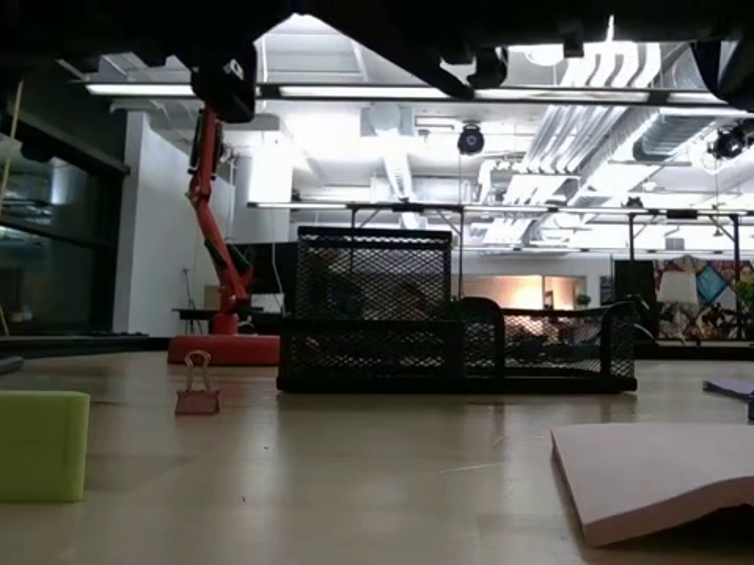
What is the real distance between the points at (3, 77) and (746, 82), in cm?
42.7
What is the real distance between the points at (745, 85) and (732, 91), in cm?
0.7
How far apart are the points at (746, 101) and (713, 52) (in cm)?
3.0
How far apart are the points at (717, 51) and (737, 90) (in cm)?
2.1
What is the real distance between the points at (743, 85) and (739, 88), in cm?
0.3
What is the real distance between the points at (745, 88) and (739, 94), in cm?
0.5
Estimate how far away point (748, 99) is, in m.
0.25
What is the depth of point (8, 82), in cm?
33.4
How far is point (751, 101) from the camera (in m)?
0.25
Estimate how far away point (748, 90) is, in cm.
24.2
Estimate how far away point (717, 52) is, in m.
0.24
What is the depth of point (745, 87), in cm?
24.1
